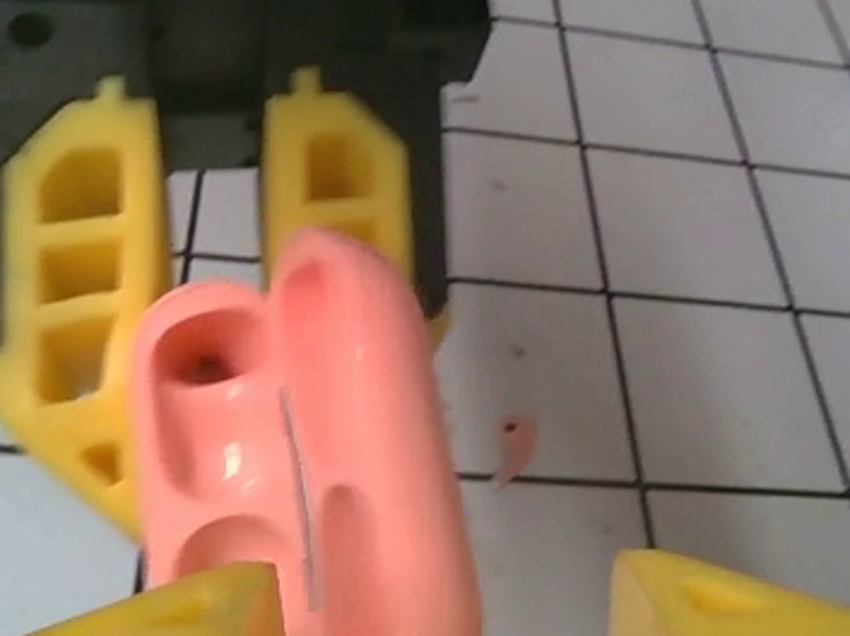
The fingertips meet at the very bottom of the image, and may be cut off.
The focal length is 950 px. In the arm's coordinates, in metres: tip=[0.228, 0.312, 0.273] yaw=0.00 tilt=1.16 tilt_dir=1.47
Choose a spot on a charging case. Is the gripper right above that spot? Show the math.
Charging case: pixel (319, 514)
Going straight down, the gripper lands at: (433, 622)
Gap right in the image ≈ -0.012 m
Gap up in the image ≈ 0.015 m
Image right, in the arm's axes = (cos(yaw), sin(yaw)) = (cos(0.00), sin(0.00)) = (1.000, 0.000)
Image up, in the arm's axes = (-sin(yaw), cos(yaw)) = (0.000, 1.000)
Move = gap right × image right + gap up × image up = -0.012 × (1.000, 0.000) + 0.015 × (0.000, 1.000) = (-0.012, 0.015) m
New position = tip + move = (0.228, 0.312) + (-0.012, 0.015) = (0.216, 0.327) m
Length of the move = √((-0.012)² + 0.015²) = 0.019 m
Lined up (within 0.02 m)? 0.019 < 0.02, so yes
